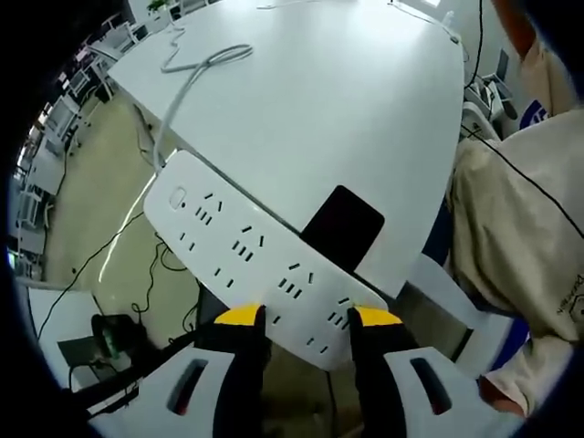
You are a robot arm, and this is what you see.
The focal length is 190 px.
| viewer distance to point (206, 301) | 0.750 metres |
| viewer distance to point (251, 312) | 0.092 metres |
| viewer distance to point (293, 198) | 0.149 metres |
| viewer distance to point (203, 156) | 0.155 metres |
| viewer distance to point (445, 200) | 0.313 metres |
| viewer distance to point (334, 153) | 0.161 metres |
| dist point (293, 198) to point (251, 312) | 0.090 metres |
